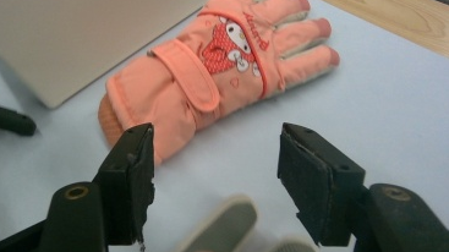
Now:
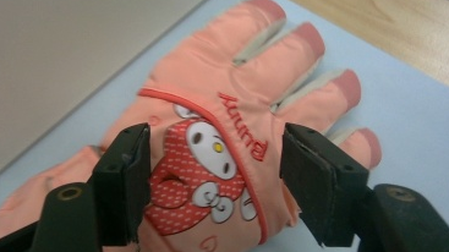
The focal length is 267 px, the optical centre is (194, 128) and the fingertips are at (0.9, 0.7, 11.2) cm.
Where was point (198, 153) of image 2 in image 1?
[231, 36]
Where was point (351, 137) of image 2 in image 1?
[319, 49]
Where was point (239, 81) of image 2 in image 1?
[254, 10]
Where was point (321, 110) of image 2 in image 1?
[301, 31]
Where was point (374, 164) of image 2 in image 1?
[334, 66]
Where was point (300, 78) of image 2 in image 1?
[290, 16]
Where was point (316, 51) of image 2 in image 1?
[302, 5]
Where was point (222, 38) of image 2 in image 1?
out of view
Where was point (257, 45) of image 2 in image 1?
out of view
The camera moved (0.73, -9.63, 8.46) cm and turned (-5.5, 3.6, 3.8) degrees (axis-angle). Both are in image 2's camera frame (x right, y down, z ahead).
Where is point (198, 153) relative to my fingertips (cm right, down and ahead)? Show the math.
In image 1: (231, 36)
Lens distortion: small
Without the rotation = (231, 36) rotated by (5.5, -3.6, -3.8) degrees = (208, 5)
Shift in y = 5 - 153 = -148 px
Pixels from centre = 5 - 128 = -123 px
Depth = (focal length * move down - pixels from centre * move ahead) / shift = (267 * (-9.63) - (-123) * 8.46) / (-148) = (-2571.21 - (-1040.58)) / (-148) = -1530.63 / (-148) = 10.3 cm
Right of the camera = (x - centre x) * depth / focal length = (198 - 194) * 10.3 / 267 = 0.2 cm
Down from the camera = (y - centre y) * depth / focal length = (153 - 128) * 10.3 / 267 = 1.0 cm
From the fingertips = (right, down, depth) - fingertips = (0.2, 1.0, 10.3) - (0.9, 0.7, 11.2) = (-0.7, 0.3, -0.9) cm
Between the fingers? yes
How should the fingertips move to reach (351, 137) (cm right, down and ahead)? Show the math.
In image 1: (319, 49)
Lens distortion: small
Without the rotation = (319, 49) rotated by (5.5, -3.6, -3.8) degrees = (297, 15)
Shift in y = 15 - 137 = -122 px
Pixels from centre = 15 - 128 = -113 px
Depth = (focal length * move down - pixels from centre * move ahead) / shift = (267 * (-9.63) - (-113) * 8.46) / (-122) = (-2571.21 - (-955.98)) / (-122) = -1615.23 / (-122) = 13.2 cm
Right of the camera = (x - centre x) * depth / focal length = (351 - 194) * 13.2 / 267 = 7.8 cm
Down from the camera = (y - centre y) * depth / focal length = (137 - 128) * 13.2 / 267 = 0.4 cm
From the fingertips = (right, down, depth) - fingertips = (7.8, 0.4, 13.2) - (0.9, 0.7, 11.2) = (6.9, -0.3, 2.0) cm
Between the fingers? no
